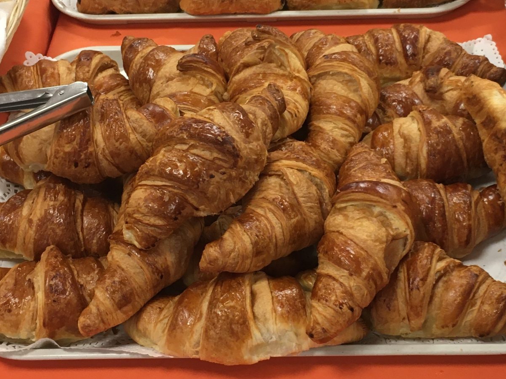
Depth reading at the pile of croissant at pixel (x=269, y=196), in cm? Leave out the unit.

63.6

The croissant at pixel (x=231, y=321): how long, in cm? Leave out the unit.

15.6

